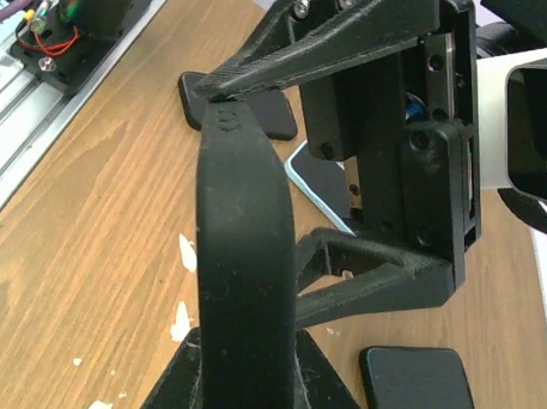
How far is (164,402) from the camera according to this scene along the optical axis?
6.4cm

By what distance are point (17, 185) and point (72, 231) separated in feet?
0.189

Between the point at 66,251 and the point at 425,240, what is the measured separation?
0.287 m

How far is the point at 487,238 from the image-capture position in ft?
2.432

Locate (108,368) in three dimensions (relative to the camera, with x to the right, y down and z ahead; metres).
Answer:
(-0.123, 0.123, 0.344)

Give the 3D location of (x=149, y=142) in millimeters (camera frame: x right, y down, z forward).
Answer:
(-125, -62, 462)

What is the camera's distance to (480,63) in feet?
0.606

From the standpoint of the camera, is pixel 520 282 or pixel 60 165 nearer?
pixel 60 165

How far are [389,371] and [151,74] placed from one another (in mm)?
402

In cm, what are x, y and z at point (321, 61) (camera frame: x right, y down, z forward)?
(1.4, -4.2, 13.7)

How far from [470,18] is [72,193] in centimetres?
33.5

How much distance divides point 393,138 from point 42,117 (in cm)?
34.4

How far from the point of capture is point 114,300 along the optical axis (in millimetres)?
370

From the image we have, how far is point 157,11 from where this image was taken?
0.563m

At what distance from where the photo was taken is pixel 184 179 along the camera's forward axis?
0.466 meters

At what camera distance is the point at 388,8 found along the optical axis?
0.140m

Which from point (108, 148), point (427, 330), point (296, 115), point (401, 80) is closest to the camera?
point (401, 80)

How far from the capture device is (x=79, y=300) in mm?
354

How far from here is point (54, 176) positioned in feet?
1.276

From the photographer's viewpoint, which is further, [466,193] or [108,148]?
[108,148]

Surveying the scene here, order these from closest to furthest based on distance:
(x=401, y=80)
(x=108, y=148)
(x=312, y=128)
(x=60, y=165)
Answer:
(x=401, y=80) < (x=312, y=128) < (x=60, y=165) < (x=108, y=148)

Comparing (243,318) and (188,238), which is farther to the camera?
(188,238)

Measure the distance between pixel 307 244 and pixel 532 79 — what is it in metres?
0.109
